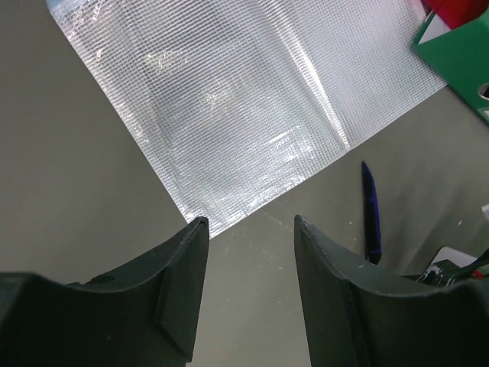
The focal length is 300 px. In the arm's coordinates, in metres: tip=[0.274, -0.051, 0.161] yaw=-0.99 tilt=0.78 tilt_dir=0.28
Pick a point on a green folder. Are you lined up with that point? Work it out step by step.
Green folder: at (457, 53)
Where the gripper would land if lowered straight down: (210, 184)
Offset right in the image ≈ 0.228 m
Offset up in the image ≈ 0.122 m
Image right, in the arm's axes = (cos(yaw), sin(yaw)) = (cos(-0.99), sin(-0.99)) = (0.549, -0.836)
Image up, in the arm's axes = (-sin(yaw), cos(yaw)) = (0.836, 0.549)
Move = offset right × image right + offset up × image up = 0.228 × (0.549, -0.836) + 0.122 × (0.836, 0.549) = (0.227, -0.124) m
Goal = tip + move = (0.274, -0.051) + (0.227, -0.124) = (0.501, -0.175) m
Length of the move = √(0.227² + (-0.124)²) = 0.259 m
Lined up (within 0.02 m)? 0.259 ≥ 0.02, so no
